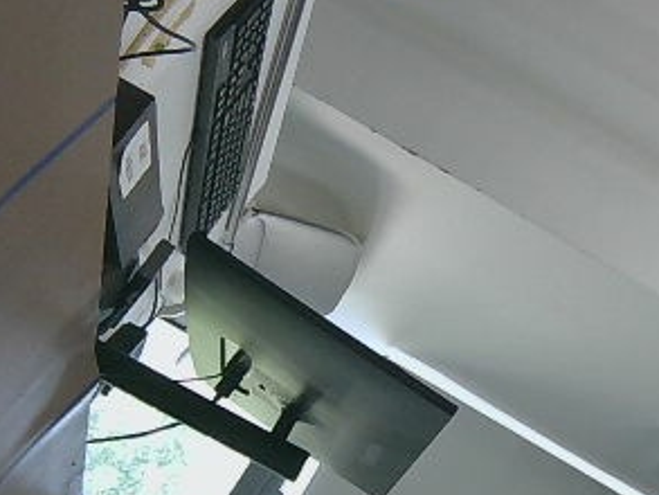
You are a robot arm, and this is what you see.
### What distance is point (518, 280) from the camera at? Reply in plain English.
About 253.6 cm from the camera.

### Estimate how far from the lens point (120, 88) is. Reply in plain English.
Looks like 97.3 cm.

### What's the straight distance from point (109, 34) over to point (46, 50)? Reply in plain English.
Straight line: 7.6 cm.

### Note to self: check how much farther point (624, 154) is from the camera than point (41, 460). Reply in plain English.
It's 145.6 cm farther away.

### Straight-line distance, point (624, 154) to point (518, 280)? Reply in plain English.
About 40.5 cm, straight-line.

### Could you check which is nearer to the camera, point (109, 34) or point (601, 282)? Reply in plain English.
Closer: point (109, 34)

